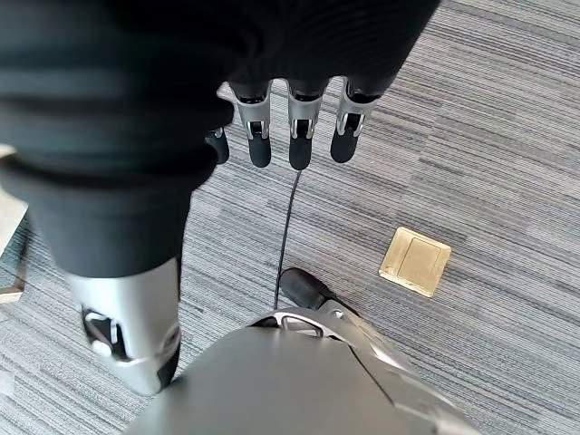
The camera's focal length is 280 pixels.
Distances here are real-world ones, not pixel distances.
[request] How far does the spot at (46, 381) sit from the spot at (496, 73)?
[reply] roughly 1110 mm
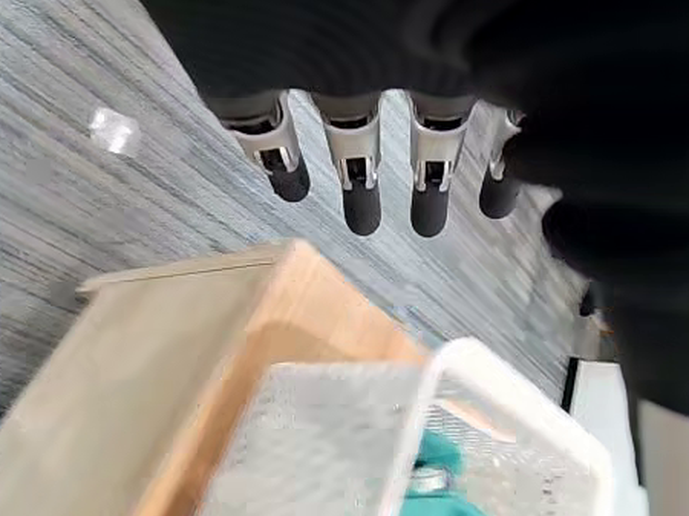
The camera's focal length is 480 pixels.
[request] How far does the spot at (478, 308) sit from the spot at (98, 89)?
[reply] roughly 854 mm
